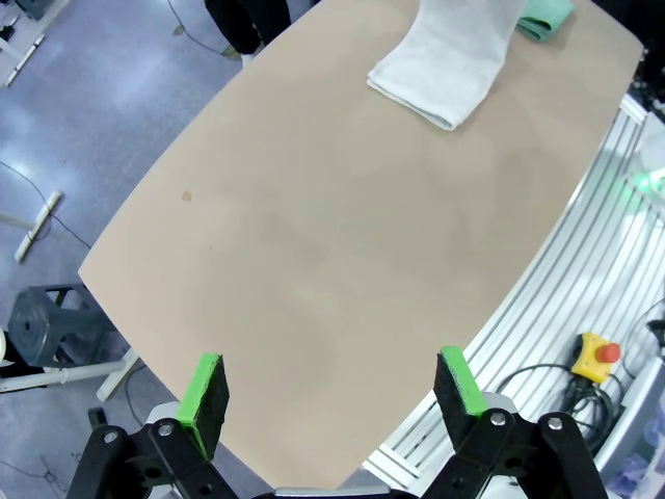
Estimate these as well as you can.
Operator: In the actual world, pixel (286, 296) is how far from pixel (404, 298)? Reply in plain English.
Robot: About 6.9 inches.
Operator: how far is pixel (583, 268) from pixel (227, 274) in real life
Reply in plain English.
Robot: My estimate is 26.6 inches.
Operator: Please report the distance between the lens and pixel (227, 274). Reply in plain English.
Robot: Close to 22.7 inches.
